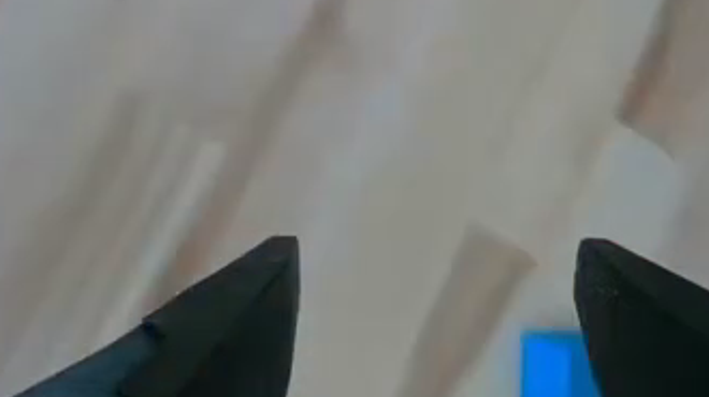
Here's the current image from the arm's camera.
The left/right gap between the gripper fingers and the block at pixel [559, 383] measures 5.1 centimeters to the right.
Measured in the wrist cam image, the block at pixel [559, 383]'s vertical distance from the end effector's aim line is 10.8 centimeters down.
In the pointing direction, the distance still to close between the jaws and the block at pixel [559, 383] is 11.0 centimeters.
